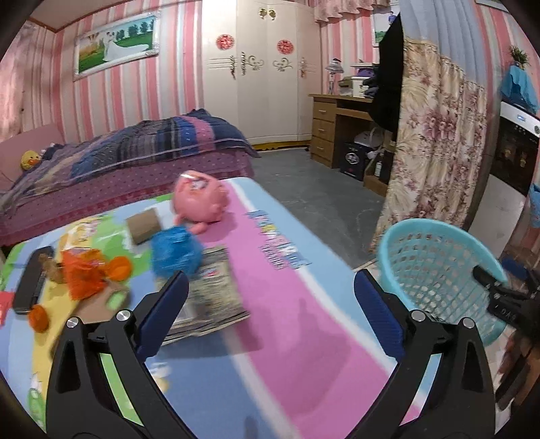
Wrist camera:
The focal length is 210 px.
Report the depth value at the spot at pixel 125,129.
A. 67.3 in
B. 31.0 in
A. 67.3 in
Which is closer: the spot at pixel 201,352, the spot at pixel 107,230?
A. the spot at pixel 201,352
B. the spot at pixel 107,230
A. the spot at pixel 201,352
does the spot at pixel 237,307 sit further than 3.9 in away from the lens
A. No
B. Yes
B. Yes
